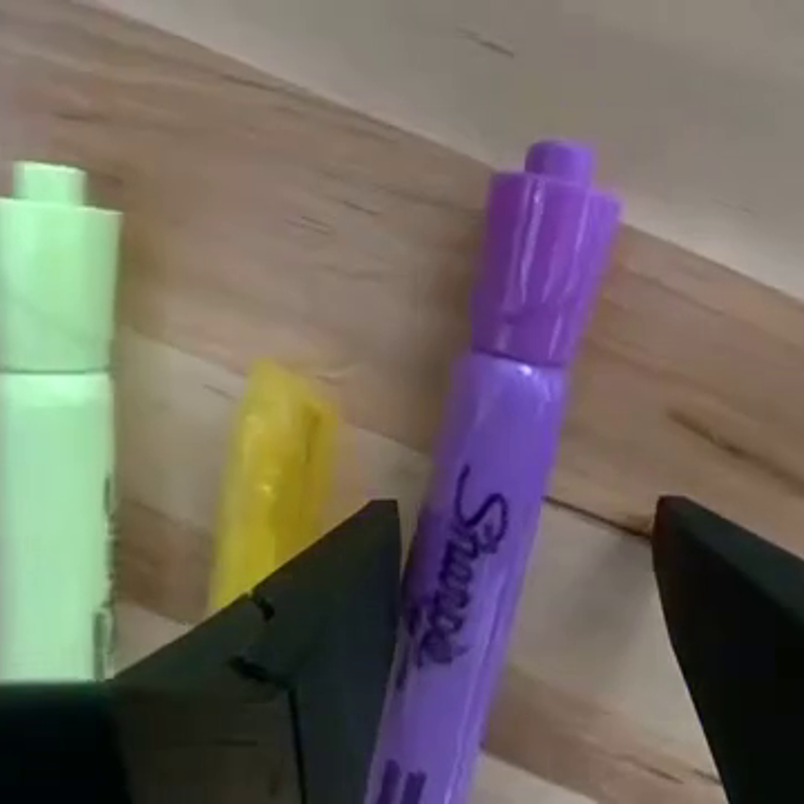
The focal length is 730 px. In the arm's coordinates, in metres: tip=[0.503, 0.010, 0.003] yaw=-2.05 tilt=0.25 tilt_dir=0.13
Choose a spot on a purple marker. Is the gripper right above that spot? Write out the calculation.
Purple marker: at (499, 447)
Spot straight below the gripper: (536, 529)
Offset right in the image ≈ -0.004 m
Offset up in the image ≈ 0.015 m
Image right, in the arm's axes = (cos(yaw), sin(yaw)) = (cos(-2.05), sin(-2.05)) = (-0.461, -0.887)
Image up, in the arm's axes = (-sin(yaw), cos(yaw)) = (0.887, -0.461)
Move = offset right × image right + offset up × image up = -0.004 × (-0.461, -0.887) + 0.015 × (0.887, -0.461) = (0.015, -0.003) m
Goal = tip + move = (0.503, 0.010) + (0.015, -0.003) = (0.518, 0.007) m
Distance to move = √(0.015² + (-0.003)²) = 0.015 m
Lined up (within 0.02 m)? 0.015 < 0.02, so yes
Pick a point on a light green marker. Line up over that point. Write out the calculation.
Light green marker: at (41, 425)
Spot straight below the gripper: (536, 529)
Offset right in the image ≈ -0.072 m
Offset up in the image ≈ 0.015 m
Image right, in the arm's axes = (cos(yaw), sin(yaw)) = (cos(-2.05), sin(-2.05)) = (-0.461, -0.887)
Image up, in the arm's axes = (-sin(yaw), cos(yaw)) = (0.887, -0.461)
Move = offset right × image right + offset up × image up = -0.072 × (-0.461, -0.887) + 0.015 × (0.887, -0.461) = (0.046, 0.057) m
Goal = tip + move = (0.503, 0.010) + (0.046, 0.057) = (0.549, 0.067) m
Distance to move = √(0.046² + 0.057²) = 0.073 m
Lined up already (within 0.02 m)? 0.073 ≥ 0.02, so no
